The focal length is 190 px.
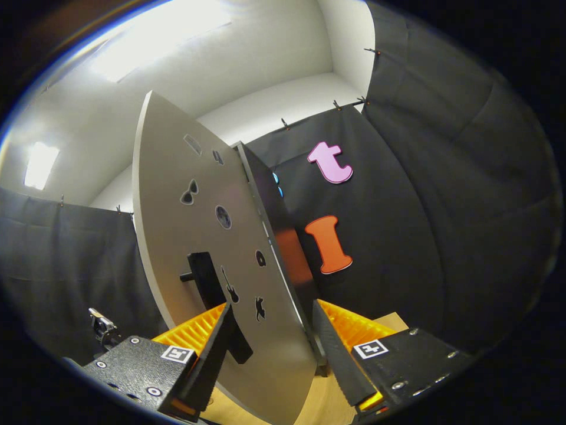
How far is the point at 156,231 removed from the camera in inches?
5.98

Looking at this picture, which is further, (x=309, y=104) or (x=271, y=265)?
(x=309, y=104)

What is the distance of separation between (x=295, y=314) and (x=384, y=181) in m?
0.840

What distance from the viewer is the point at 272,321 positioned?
27.2cm

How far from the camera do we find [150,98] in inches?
7.72

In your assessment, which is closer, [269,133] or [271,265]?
[271,265]

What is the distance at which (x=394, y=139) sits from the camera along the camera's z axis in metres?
0.889

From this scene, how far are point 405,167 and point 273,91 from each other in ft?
5.656

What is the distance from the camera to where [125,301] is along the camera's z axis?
69.8 cm

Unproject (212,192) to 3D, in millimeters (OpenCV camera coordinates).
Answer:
(-116, -38, 295)

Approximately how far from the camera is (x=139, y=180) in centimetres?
15.1

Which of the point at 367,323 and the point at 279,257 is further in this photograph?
the point at 279,257

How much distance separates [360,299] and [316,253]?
0.350m

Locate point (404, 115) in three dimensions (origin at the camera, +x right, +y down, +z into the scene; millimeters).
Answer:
(664, -584, 720)

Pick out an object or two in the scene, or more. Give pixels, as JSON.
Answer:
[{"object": "door", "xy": [208, 248]}]

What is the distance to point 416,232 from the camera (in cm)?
77.0

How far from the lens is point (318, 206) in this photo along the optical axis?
0.912 meters

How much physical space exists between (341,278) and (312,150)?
779 millimetres
